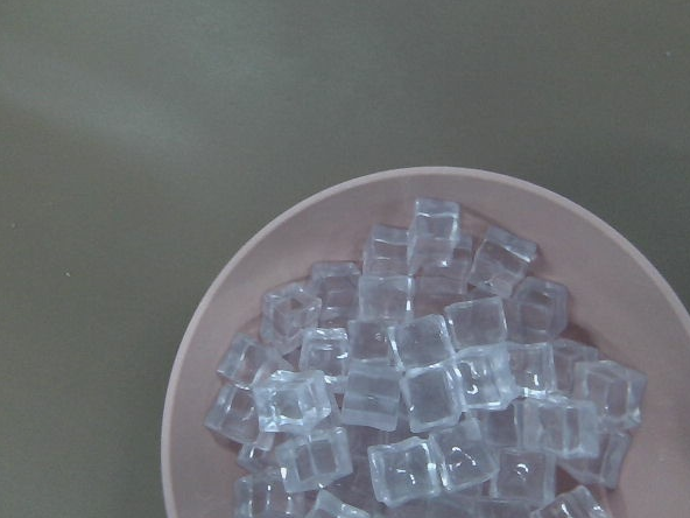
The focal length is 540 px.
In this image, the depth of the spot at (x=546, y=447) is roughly 224mm.
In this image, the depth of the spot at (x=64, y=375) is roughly 330mm.
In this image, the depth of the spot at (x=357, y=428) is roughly 232mm.
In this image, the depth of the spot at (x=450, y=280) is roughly 242mm.
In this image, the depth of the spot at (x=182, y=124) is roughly 360mm.
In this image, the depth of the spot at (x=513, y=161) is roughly 314mm.
